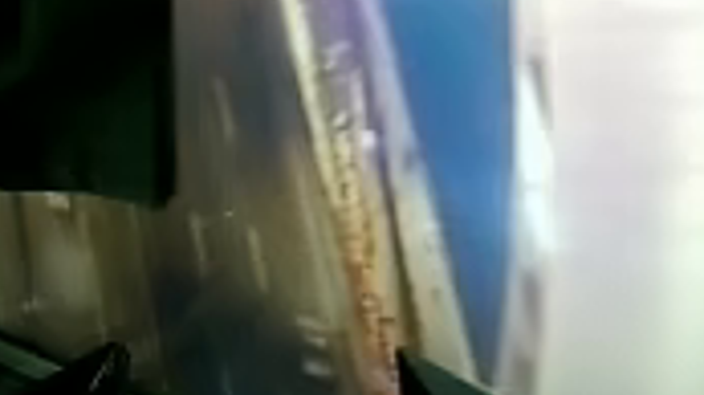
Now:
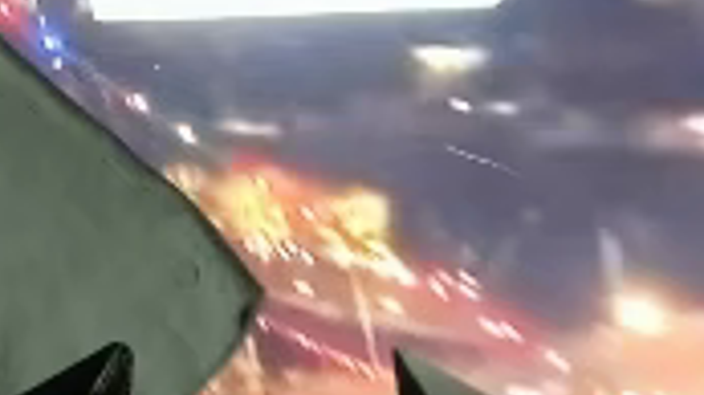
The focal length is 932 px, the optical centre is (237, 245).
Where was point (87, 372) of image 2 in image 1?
on the gripper
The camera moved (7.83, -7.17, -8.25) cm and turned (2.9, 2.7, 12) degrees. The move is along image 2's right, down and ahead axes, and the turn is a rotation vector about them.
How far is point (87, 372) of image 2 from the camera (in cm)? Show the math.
Match in image 1: it moves with the camera, so can't triangulate
Depth by eye ≈ 17.5 cm
